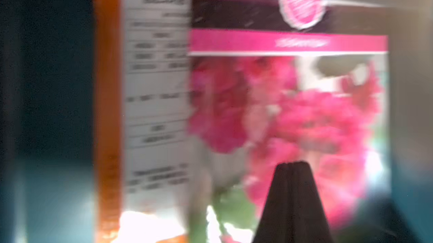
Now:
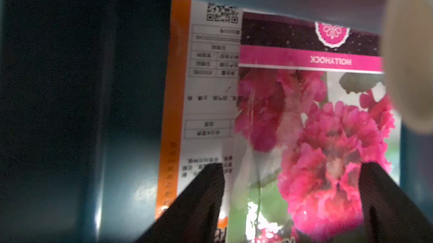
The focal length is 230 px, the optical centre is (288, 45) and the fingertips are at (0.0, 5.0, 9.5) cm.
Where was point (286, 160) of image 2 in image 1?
[253, 159]
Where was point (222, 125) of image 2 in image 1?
[176, 127]
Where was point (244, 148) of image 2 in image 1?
[201, 152]
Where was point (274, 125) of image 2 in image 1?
[236, 121]
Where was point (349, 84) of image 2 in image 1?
[325, 68]
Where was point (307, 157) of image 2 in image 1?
[277, 153]
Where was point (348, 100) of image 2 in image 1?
[324, 86]
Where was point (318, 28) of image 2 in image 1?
[285, 6]
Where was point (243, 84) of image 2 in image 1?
[196, 77]
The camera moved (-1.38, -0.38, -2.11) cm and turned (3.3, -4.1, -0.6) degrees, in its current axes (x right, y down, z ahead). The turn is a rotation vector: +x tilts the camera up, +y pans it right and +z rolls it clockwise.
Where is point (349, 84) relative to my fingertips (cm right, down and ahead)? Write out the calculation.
Match in image 1: (325, 68)
Lens distortion: small
Without the rotation = (325, 68) rotated by (-3.3, 4.1, 0.6) degrees = (342, 82)
Disparity in x = 342 - 349 = -7 px, too small to triangulate
Depth by eye ≈ 15.2 cm
Right of the camera ≈ 4.1 cm
Down from the camera ≈ 2.4 cm
Offset = (right, down, depth) - fingertips = (4.1, 2.4, 15.2) - (0.0, 5.0, 9.5) = (4.1, -2.6, 5.7) cm
Is that point where the fingertips would close? no
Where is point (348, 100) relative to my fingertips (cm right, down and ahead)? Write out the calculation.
Match in image 1: (324, 86)
Lens distortion: small
Without the rotation = (324, 86) rotated by (-3.3, 4.1, 0.6) degrees = (341, 101)
Disparity in x = 341 - 348 = -7 px, too small to triangulate
Depth by eye ≈ 15.0 cm
Right of the camera ≈ 4.0 cm
Down from the camera ≈ 3.4 cm
Offset = (right, down, depth) - fingertips = (4.0, 3.4, 15.0) - (0.0, 5.0, 9.5) = (4.0, -1.6, 5.5) cm
Is that point where the fingertips would close? no
